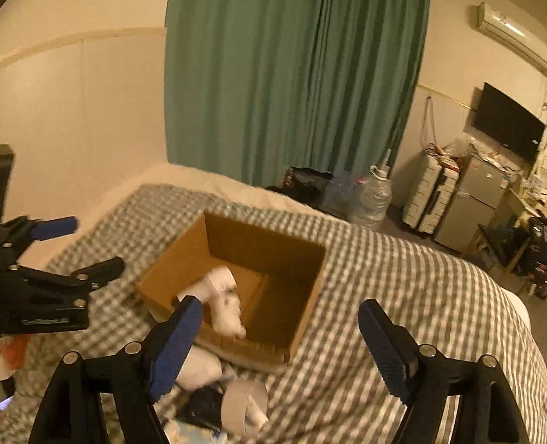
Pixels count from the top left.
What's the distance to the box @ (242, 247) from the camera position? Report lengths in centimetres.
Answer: roughly 42.5 centimetres
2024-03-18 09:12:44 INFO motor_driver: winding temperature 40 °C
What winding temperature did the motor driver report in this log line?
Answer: The motor driver reported a winding temperature of 40 °C.
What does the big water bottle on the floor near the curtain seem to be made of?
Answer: Clear plastic
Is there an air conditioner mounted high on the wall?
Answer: Yes, there is one near the top right corner.
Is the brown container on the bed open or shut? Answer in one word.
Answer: Open
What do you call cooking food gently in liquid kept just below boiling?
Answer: Simmering
